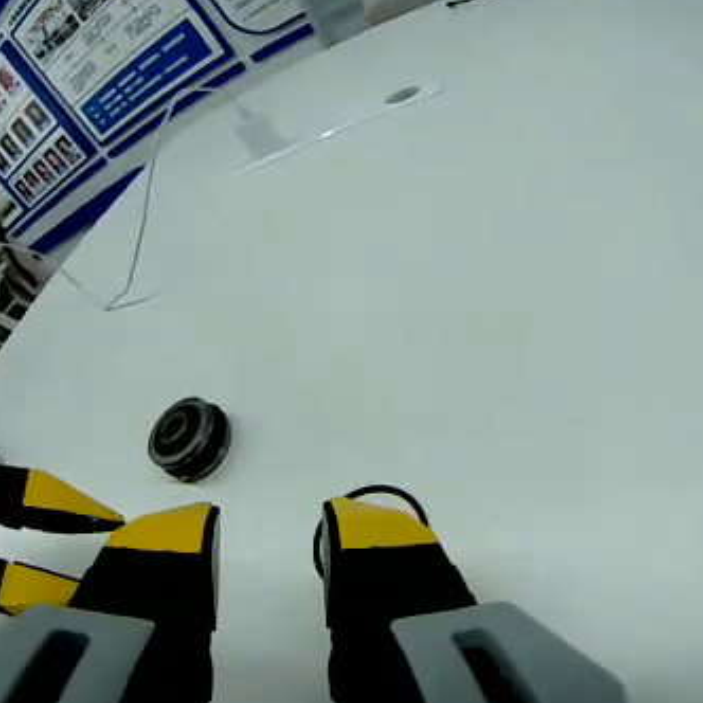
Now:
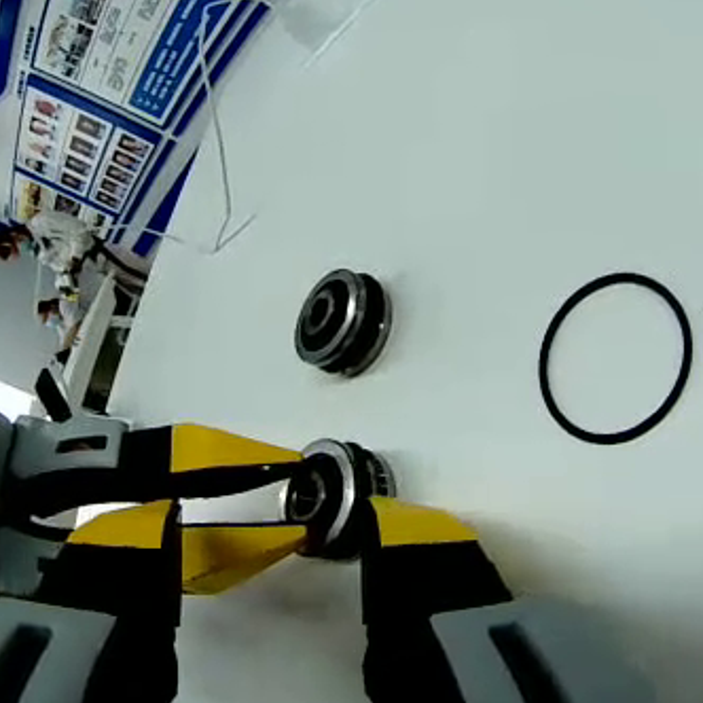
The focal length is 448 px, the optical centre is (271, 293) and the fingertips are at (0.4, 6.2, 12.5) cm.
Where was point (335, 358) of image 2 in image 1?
[176, 467]
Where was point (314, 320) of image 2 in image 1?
[168, 432]
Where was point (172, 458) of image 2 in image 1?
[25, 494]
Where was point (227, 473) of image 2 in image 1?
[64, 516]
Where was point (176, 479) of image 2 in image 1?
[25, 510]
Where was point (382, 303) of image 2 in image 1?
[224, 435]
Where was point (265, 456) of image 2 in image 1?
[97, 512]
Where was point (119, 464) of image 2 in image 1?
out of view
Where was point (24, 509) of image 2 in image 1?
out of view
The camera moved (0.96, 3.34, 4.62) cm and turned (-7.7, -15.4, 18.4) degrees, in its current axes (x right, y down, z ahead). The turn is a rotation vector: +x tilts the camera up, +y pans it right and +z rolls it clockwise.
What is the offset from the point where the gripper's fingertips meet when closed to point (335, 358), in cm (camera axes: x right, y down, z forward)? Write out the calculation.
In image 1: (176, 467)
Lens distortion: too large to triangulate
Estimated depth ≈ 17.0 cm
Right of the camera = (x − centre x) × depth ÷ focal length = (335 − 271) × 17.0 ÷ 448 = 2.4 cm
Down from the camera = (y − centre y) × depth ÷ focal length = (358 − 293) × 17.0 ÷ 448 = 2.5 cm
From the fingertips = (right, down, depth) − fingertips = (2.4, 2.5, 17.0) − (0.4, 6.2, 12.5) = (2.0, -3.7, 4.5) cm
If I closed now, would that point be between the fingertips? no
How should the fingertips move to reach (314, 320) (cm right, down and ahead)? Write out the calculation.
In image 1: (168, 432)
Lens distortion: too large to triangulate
Estimated depth ≈ 18.6 cm
Right of the camera = (x − centre x) × depth ÷ focal length = (314 − 271) × 18.6 ÷ 448 = 1.8 cm
Down from the camera = (y − centre y) × depth ÷ focal length = (320 − 293) × 18.6 ÷ 448 = 1.1 cm
From the fingertips = (right, down, depth) − fingertips = (1.8, 1.1, 18.6) − (0.4, 6.2, 12.5) = (1.4, -5.1, 6.1) cm
If I closed now, would that point be between the fingertips? no
